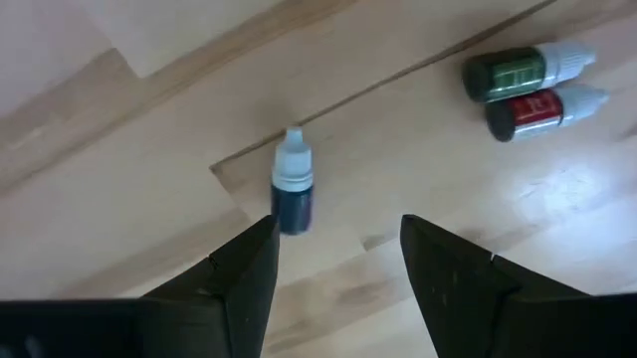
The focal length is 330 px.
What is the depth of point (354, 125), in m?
0.143
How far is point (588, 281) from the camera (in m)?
0.232
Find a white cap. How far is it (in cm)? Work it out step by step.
Pixel: (293, 175)
Edges: (292, 127), (292, 191)
Span in the image = 191 − 127 = 64 px
True span ≈ 2.7 cm
Depth = focal length × true span / span in the image = 330 × 2.7 / 64 = 13.9 cm
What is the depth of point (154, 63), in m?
0.119
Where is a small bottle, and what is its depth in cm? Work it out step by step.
Pixel: (508, 74)
Edges: (464, 82), (595, 56)
Span in the image = √((595 − 464)² + (82 − 56)²) = 134 px
True span ≈ 5.4 cm
Depth = focal length × true span / span in the image = 330 × 5.4 / 134 = 13.3 cm
